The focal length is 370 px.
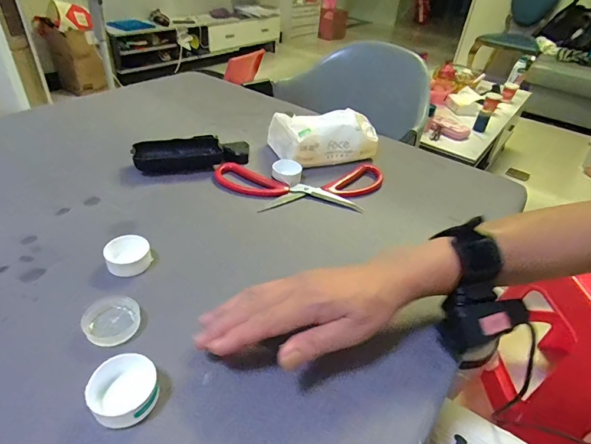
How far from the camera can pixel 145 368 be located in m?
0.253

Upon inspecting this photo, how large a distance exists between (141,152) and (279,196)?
197 millimetres

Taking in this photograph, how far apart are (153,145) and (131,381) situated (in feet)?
1.135

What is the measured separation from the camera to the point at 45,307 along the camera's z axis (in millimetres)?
305

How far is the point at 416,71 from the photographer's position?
3.613ft

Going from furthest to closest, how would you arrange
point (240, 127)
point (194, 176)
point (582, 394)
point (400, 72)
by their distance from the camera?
point (400, 72) → point (582, 394) → point (240, 127) → point (194, 176)

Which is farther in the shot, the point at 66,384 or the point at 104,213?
the point at 104,213

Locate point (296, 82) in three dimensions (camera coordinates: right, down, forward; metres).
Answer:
(0.005, -0.479, 1.284)

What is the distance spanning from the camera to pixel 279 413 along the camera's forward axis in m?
0.262

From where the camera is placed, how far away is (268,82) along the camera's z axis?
3.886ft

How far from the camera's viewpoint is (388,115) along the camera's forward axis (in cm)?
126.6

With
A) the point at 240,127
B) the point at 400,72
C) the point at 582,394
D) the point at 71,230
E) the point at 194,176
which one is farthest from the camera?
the point at 400,72

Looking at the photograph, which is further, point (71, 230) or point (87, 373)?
point (71, 230)

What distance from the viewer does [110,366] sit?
0.814 feet

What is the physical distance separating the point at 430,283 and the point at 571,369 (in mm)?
727

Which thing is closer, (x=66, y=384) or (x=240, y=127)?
(x=66, y=384)

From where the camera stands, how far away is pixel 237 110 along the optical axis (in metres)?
0.679

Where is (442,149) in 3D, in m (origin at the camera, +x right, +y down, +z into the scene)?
(0.642, -0.319, 1.638)

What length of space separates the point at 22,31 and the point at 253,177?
2.273 meters

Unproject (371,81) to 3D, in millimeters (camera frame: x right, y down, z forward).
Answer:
(242, -447, 1193)

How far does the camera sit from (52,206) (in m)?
0.409

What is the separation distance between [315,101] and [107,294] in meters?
1.136

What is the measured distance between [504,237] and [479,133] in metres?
1.702
